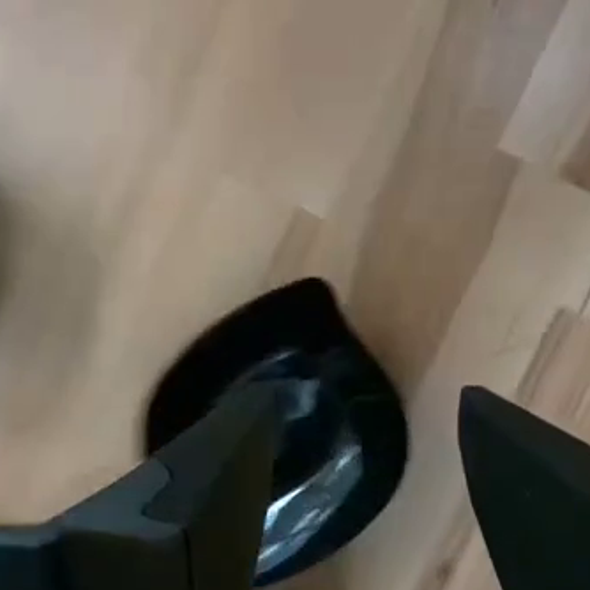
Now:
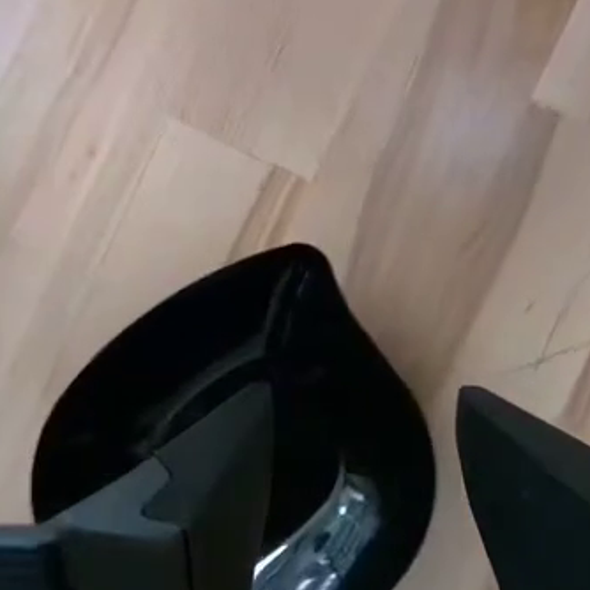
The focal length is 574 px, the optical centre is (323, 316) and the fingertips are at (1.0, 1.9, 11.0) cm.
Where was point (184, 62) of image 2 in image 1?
[230, 130]
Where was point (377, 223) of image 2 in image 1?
[375, 250]
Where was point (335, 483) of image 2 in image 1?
[340, 450]
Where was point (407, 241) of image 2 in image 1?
[398, 263]
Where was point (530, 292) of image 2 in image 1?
[493, 301]
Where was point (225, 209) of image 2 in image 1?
[262, 242]
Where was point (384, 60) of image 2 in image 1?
[380, 122]
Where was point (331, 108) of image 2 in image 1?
[341, 162]
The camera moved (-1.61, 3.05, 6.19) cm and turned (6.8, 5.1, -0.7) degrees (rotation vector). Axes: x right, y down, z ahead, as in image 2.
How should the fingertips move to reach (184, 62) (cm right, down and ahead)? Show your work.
Match in image 1: (230, 130)
Lens distortion: small
Without the rotation = (230, 130) rotated by (-6.8, -5.1, 0.7) degrees = (182, 199)
Parallax in y = 199 - 62 = 137 px
Pixels from centre = 199 - 316 = -117 px
Depth = (focal length * move down - pixels from centre * move ahead) / parallax = (574 * 3.05 - (-117) * 6.19) / 137 = (1750.7 - (-724.23)) / 137 = 2474.93 / 137 = 18.1 cm
Right of the camera = (x - centre x) * depth / focal length = (184 - 323) * 18.1 / 574 = -4.4 cm
Down from the camera = (y - centre y) * depth / focal length = (62 - 316) * 18.1 / 574 = -8.0 cm
From the fingertips = (right, down, depth) - fingertips = (-4.4, -8.0, 18.1) - (1.0, 1.9, 11.0) = (-5.4, -9.9, 7.1) cm
Would closing now pinch that exact spot? no
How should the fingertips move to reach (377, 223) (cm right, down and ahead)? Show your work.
Match in image 1: (375, 250)
Lens distortion: small
Without the rotation = (375, 250) rotated by (-6.8, -5.1, 0.7) degrees = (324, 319)
Parallax in y = 319 - 223 = 96 px
Pixels from centre = 319 - 316 = 3 px
Depth = (focal length * move down - pixels from centre * move ahead) / parallax = (574 * 3.05 - 3 * 6.19) / 96 = (1750.7 - 18.57) / 96 = 1732.13 / 96 = 18.0 cm
Right of the camera = (x - centre x) * depth / focal length = (377 - 323) * 18.0 / 574 = 1.7 cm
Down from the camera = (y - centre y) * depth / focal length = (223 - 316) * 18.0 / 574 = -2.9 cm
From the fingertips = (right, down, depth) - fingertips = (1.7, -2.9, 18.0) - (1.0, 1.9, 11.0) = (0.7, -4.8, 7.0) cm
Would closing now pinch that exact spot? no
